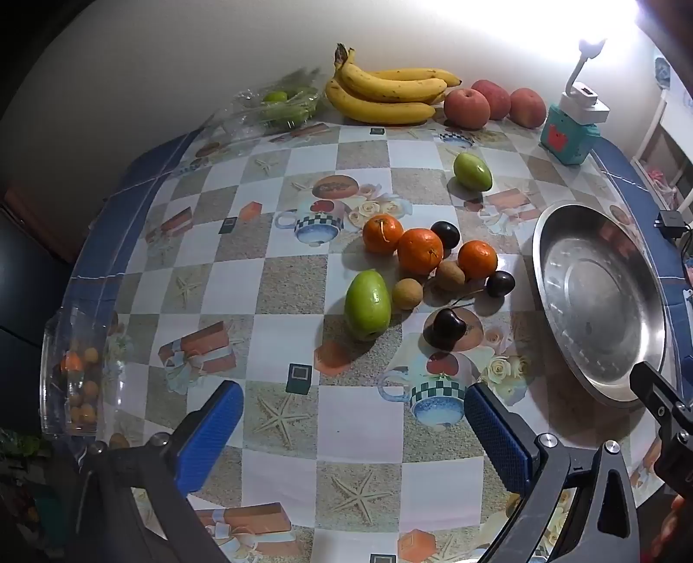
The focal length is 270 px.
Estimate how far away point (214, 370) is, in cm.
22.1
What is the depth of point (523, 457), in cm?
5.7
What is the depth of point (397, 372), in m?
0.205
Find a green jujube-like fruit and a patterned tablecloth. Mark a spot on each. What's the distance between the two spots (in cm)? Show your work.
Green jujube-like fruit: pixel (368, 305), depth: about 19.4 cm
Patterned tablecloth: pixel (295, 282), depth: about 24.8 cm
Gap across the image: about 6.9 cm
Depth gap = 24.8 - 19.4 = 5.4 cm
Straight-line distance = sqrt(gap across the image^2 + depth gap^2) = sqrt(6.9^2 + 5.4^2) = 8.8 cm
